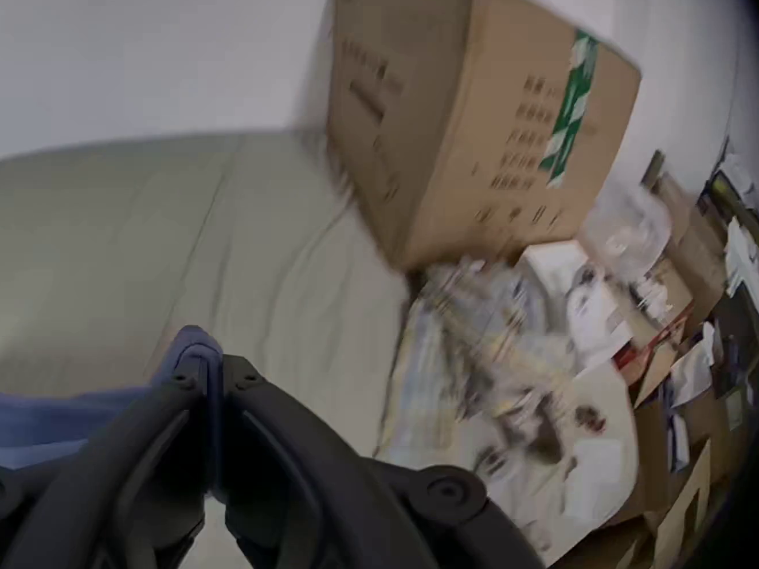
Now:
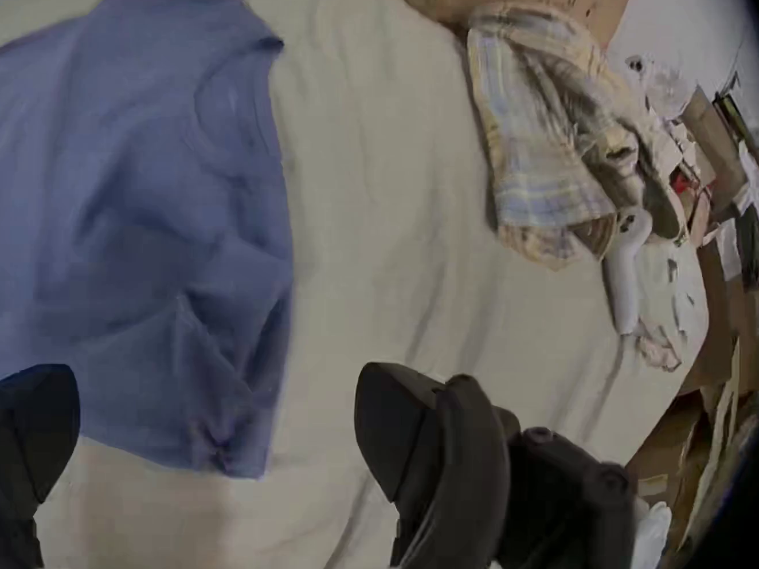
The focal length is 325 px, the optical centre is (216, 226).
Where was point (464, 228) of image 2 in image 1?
hidden
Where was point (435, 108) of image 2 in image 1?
[355, 393]
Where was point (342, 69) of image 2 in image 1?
[295, 360]
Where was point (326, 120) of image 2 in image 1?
hidden
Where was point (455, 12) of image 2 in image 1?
[417, 261]
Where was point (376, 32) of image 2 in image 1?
[335, 310]
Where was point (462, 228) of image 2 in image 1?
hidden
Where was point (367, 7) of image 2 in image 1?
[337, 270]
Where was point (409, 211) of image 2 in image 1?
hidden
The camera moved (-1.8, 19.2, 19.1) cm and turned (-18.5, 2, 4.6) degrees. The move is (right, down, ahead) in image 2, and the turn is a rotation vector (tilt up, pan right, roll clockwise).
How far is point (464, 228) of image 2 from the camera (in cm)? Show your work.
Same point in image 1: hidden, so can't triangulate
Depth by eye ≈ 19.1 cm
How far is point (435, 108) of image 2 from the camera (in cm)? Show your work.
Same point in image 1: (355, 393)
Lens distortion: too large to triangulate
Depth by eye ≈ 24.9 cm
